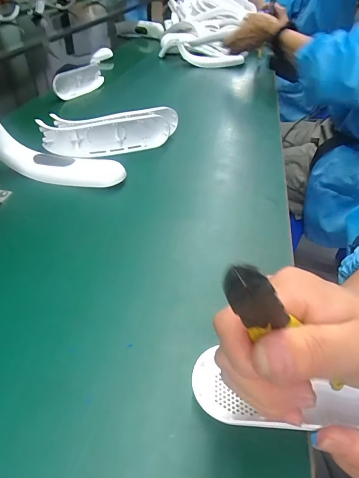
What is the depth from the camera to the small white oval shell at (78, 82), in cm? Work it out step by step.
Opposite edges: (52, 89), (100, 73)
Physical span parallel to the image plane ≈ 11.9 cm
Span in the image = √((100 - 52)² + (89 - 73)²) = 51 px
Focal length ≈ 310 px
Depth = focal length · physical span / span in the image = 310 · 11.9 / 51 = 72.3 cm
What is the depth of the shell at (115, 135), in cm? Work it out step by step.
Opposite edges: (42, 137), (176, 129)
Physical span parallel to the image plane ≈ 21.3 cm
Span in the image = √((176 - 42)² + (137 - 129)²) = 134 px
Depth = focal length · physical span / span in the image = 310 · 21.3 / 134 = 49.3 cm
